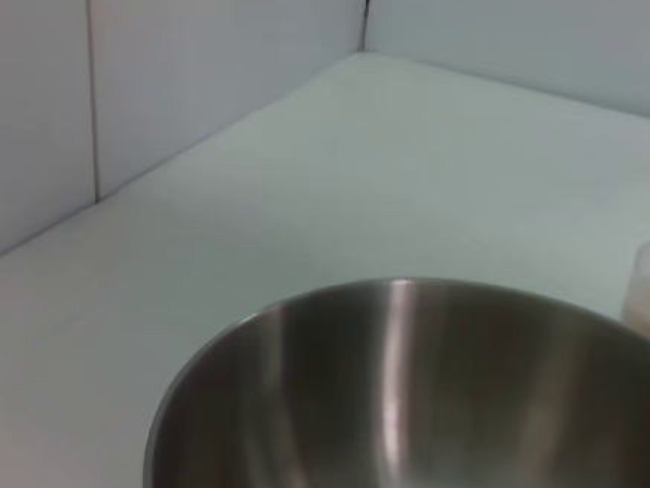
Prompt: Point (x=55, y=393) — depth (centimeters)? Round it. Reply in plain English.
Response: Along the camera's viewing axis, point (x=55, y=393) is 43 centimeters out.

Prompt: What distance separates point (x=3, y=386) from the camera (centimeters)? Round it. Reply in plain English.
Response: The camera sees point (x=3, y=386) at a depth of 43 centimeters.

Prompt: Tell me how far it is between point (x=380, y=392) and point (x=3, y=386). [centimeters] Round it. Reply in plain English.
Response: The segment joining point (x=380, y=392) and point (x=3, y=386) has a length of 18 centimeters.

